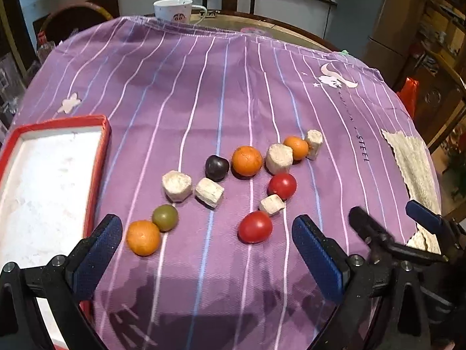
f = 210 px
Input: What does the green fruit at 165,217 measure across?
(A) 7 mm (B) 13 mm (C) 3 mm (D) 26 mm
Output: D
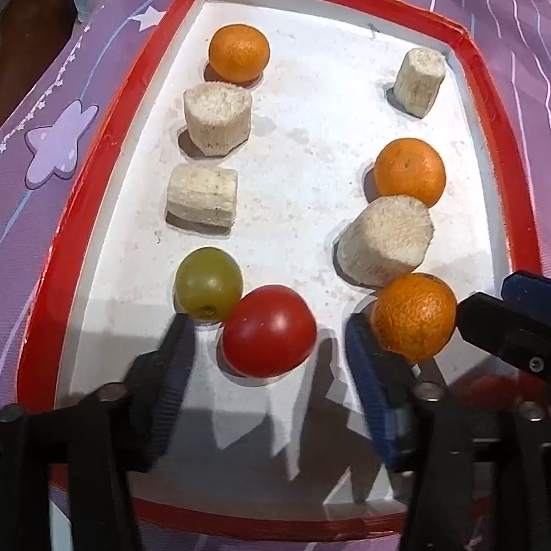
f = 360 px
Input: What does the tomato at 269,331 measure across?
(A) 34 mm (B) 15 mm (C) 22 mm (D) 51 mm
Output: A
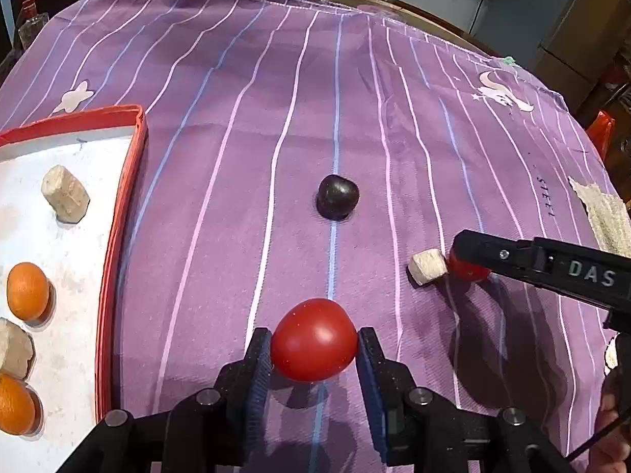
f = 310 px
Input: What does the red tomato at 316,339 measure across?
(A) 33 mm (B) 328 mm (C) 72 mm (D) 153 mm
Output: A
